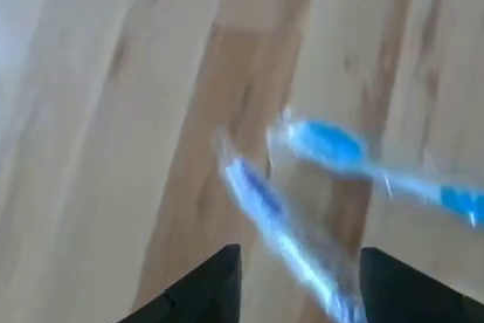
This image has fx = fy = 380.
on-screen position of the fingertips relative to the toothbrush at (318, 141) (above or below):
below
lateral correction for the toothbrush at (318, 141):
right
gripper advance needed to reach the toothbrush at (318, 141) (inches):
2.2
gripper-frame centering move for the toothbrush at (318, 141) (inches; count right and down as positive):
[0.4, -1.0]
